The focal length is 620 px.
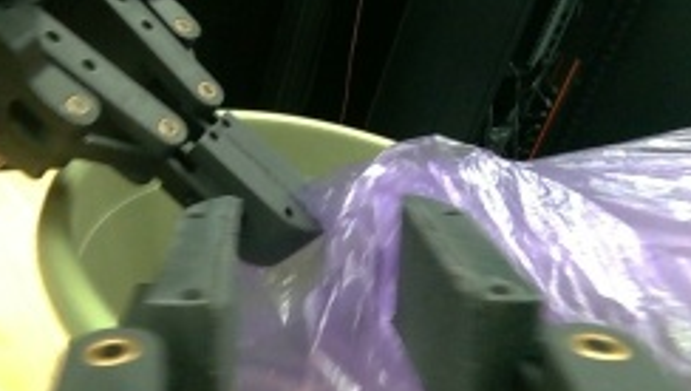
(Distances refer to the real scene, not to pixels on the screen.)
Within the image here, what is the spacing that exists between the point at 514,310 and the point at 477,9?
157.5cm

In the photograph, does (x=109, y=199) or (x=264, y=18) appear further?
(x=264, y=18)

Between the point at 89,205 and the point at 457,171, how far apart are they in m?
0.112

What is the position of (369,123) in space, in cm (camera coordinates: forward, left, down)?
(173.1, -6.1, -19.9)

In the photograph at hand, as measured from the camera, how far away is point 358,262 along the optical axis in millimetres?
157

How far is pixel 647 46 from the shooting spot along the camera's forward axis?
71.26 inches

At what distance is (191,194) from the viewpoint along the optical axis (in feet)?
0.509

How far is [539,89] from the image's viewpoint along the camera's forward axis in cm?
204.2

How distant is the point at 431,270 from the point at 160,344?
0.039m

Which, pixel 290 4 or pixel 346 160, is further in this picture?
pixel 290 4

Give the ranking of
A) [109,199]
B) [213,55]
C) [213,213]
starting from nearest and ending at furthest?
[213,213] → [109,199] → [213,55]

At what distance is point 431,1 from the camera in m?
1.593

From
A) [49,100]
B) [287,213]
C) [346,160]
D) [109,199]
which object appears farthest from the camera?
[346,160]

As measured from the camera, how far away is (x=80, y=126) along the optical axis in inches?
5.06

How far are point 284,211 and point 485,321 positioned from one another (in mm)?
90

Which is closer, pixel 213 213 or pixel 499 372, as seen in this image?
pixel 499 372

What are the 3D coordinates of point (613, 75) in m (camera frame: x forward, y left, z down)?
(1.895, -0.765, -0.349)

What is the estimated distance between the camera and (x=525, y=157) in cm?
213.7

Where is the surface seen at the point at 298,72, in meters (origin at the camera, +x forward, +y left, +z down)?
(1.591, 0.124, -0.318)

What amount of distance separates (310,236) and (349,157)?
0.154 metres

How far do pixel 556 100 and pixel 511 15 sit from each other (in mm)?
609

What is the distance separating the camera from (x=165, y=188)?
0.507ft

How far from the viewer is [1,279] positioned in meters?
0.416
